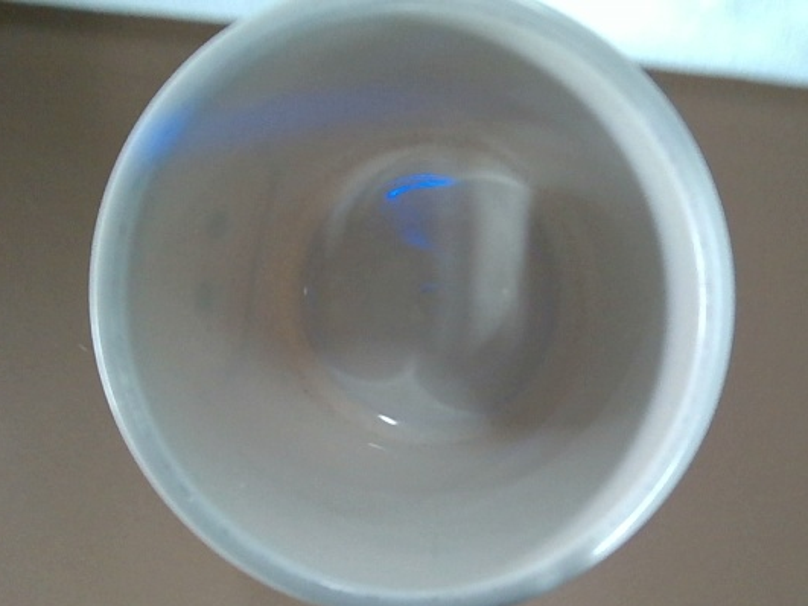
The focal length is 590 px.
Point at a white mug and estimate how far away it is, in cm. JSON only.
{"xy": [411, 296], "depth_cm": 16.9}
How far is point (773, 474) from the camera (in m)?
0.25
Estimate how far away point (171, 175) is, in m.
0.09
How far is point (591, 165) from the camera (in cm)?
11.2
